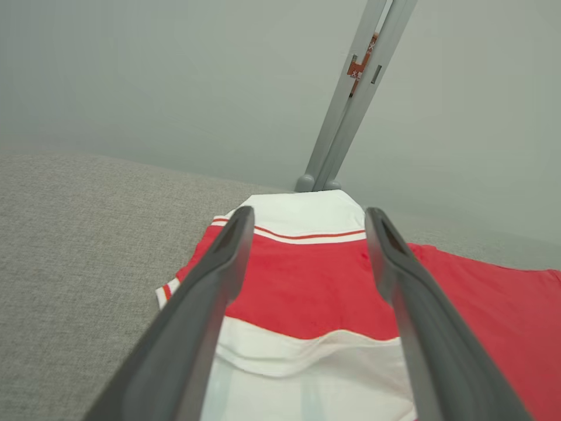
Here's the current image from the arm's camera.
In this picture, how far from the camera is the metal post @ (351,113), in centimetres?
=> 56.4 cm
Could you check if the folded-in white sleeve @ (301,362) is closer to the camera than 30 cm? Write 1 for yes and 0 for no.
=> 1
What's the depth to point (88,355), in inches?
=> 6.0 in
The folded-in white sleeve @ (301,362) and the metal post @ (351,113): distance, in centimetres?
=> 50.5 cm
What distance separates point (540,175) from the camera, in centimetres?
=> 67.3 cm
